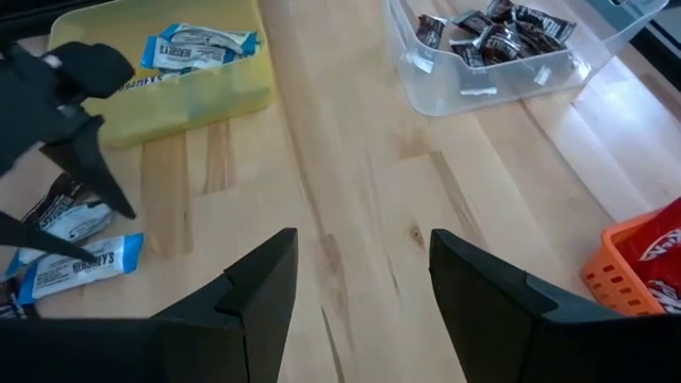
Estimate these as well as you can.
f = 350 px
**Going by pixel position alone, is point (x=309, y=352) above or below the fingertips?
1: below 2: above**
1

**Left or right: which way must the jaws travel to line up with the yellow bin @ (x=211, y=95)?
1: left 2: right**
1

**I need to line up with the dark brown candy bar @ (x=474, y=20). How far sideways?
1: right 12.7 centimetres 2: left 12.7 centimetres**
1

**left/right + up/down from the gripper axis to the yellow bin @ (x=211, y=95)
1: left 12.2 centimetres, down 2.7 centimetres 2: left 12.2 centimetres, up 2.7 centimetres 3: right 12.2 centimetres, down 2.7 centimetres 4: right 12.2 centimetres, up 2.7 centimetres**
2

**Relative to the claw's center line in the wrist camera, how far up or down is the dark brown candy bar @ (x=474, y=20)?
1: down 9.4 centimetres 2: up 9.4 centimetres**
2

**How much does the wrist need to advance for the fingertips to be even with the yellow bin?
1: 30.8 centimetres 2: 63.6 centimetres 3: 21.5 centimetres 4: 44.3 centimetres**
3

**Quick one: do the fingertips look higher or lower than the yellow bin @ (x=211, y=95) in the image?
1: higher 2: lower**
2

